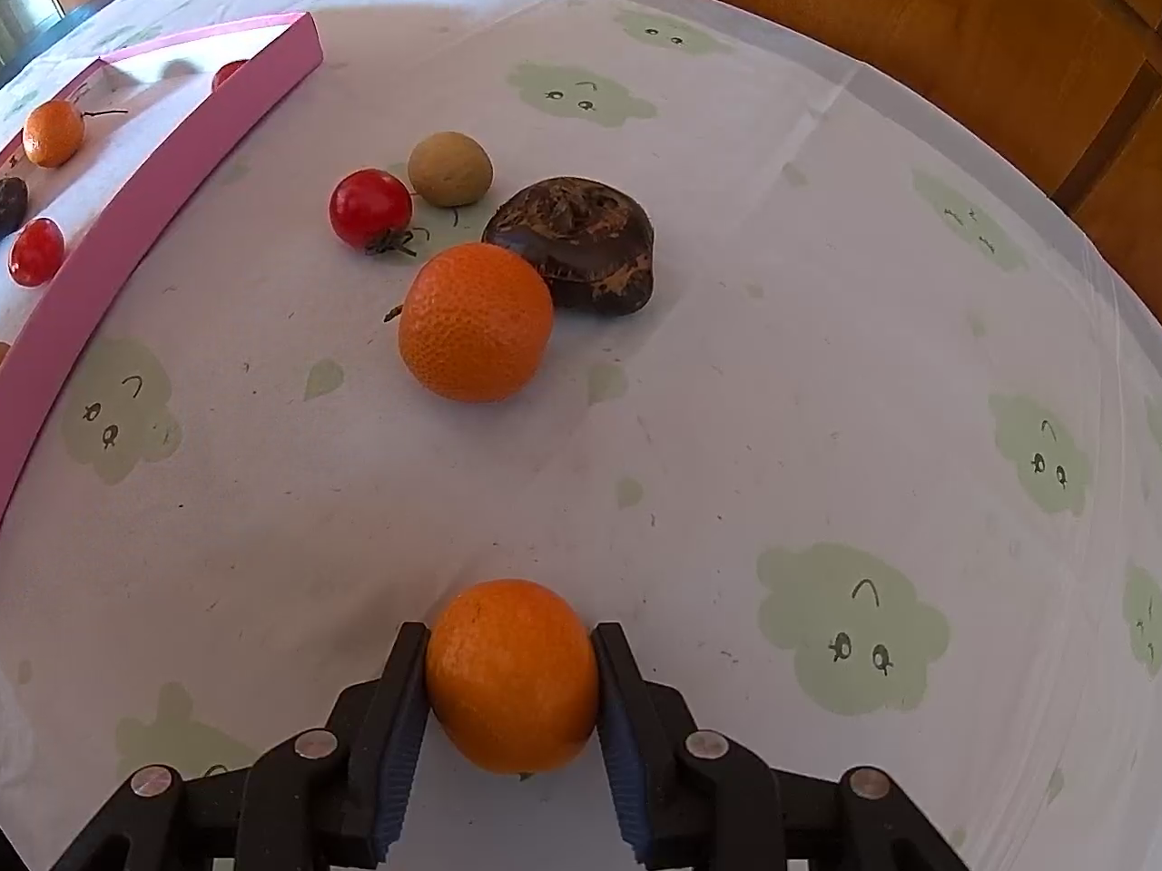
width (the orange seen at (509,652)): 1.3 inches
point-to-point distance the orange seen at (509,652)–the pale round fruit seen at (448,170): 5.7 inches
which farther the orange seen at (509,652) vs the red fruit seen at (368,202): the red fruit
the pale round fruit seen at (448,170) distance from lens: 6.1 inches
